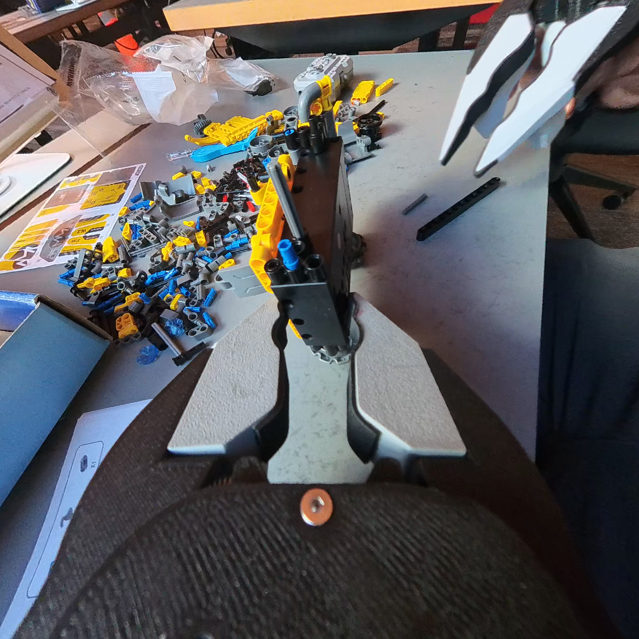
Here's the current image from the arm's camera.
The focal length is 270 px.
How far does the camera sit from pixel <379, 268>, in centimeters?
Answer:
Roughly 22 centimetres
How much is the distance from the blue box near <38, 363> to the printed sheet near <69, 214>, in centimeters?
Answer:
Roughly 27 centimetres
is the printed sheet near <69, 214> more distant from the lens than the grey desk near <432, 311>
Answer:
Yes
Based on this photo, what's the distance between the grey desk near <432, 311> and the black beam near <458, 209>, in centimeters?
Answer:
Roughly 11 centimetres
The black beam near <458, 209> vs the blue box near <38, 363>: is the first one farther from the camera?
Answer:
Yes
